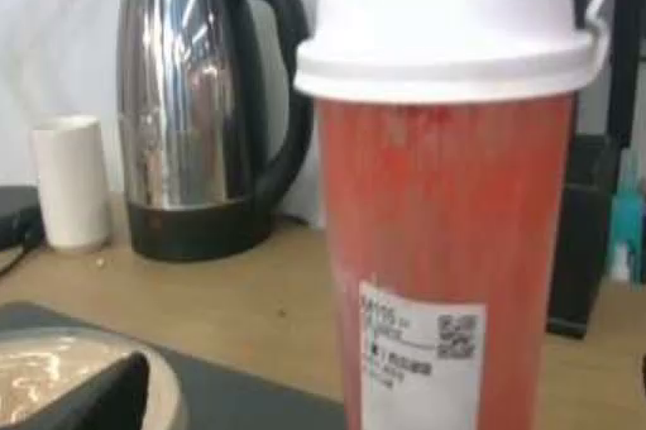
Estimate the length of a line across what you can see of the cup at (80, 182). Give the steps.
Real span ≈ 6.8 cm
Edges: (38, 189), (107, 179)
Span in the image = √((107 − 38)² + (189 − 179)²) = 70 px
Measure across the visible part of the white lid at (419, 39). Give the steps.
Real span ≈ 8.3 cm
Edges: (315, 33), (604, 50)
Span in the image = √((604 − 315)² + (50 − 33)²) = 289 px
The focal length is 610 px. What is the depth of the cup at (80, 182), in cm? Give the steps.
Depth = focal length × real span / span in the image = 610 × 6.8 / 70 = 59.3 cm
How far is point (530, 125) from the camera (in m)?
0.161
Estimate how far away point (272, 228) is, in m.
0.690
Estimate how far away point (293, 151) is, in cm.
60.7
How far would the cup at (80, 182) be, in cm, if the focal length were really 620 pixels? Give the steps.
Depth = focal length × real span / span in the image = 620 × 6.8 / 70 = 60.2 cm
